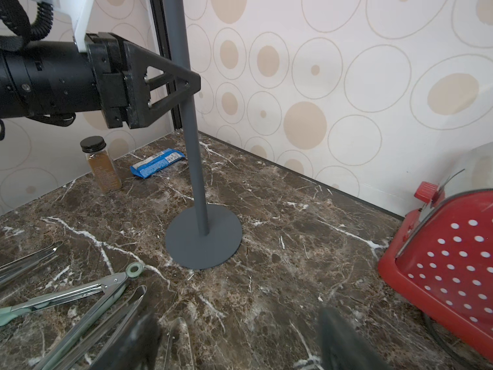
Lateral offset direction of the red-and-steel toaster relative to the TCP: left or right?
=> right
